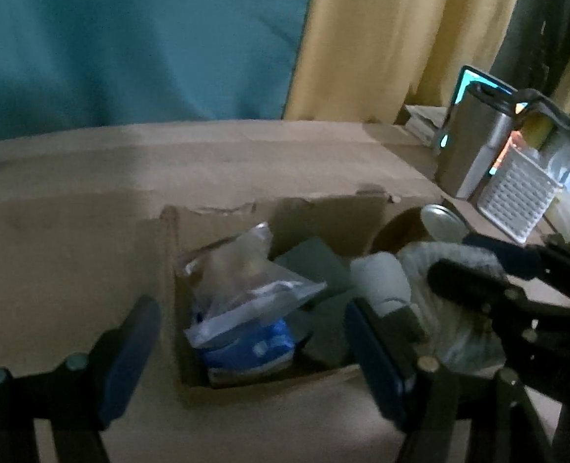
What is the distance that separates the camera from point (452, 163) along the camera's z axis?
37.6 cm

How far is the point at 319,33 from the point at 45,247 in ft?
1.402

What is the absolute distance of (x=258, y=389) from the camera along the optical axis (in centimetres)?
12.6

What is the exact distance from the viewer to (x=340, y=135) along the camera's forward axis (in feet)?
1.521

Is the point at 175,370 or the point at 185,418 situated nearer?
the point at 175,370

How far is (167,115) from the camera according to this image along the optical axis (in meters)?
0.398

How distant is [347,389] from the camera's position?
19.3 centimetres

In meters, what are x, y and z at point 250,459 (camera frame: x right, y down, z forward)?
(-0.017, 0.142, 0.149)

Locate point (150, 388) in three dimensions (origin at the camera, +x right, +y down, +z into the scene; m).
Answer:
(-0.086, 0.105, 0.166)

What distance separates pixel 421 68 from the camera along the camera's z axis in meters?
0.502

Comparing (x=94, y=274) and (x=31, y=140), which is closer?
(x=94, y=274)

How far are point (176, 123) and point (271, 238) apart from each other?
0.939 ft

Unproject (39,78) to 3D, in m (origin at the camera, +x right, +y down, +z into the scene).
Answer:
(-0.323, -0.208, 0.266)

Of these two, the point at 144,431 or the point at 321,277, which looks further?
the point at 321,277

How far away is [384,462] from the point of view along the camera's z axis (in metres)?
0.156

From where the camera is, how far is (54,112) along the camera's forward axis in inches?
12.55

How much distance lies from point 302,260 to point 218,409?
4.75 inches

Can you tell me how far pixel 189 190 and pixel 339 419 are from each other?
10.19 inches

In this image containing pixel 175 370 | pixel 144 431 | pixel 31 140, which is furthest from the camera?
pixel 31 140

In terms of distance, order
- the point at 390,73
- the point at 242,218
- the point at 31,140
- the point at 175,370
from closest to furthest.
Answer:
the point at 175,370
the point at 242,218
the point at 31,140
the point at 390,73

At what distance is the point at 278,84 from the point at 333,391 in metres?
0.405

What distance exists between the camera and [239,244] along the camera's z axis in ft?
0.601

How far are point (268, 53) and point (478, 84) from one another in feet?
0.969
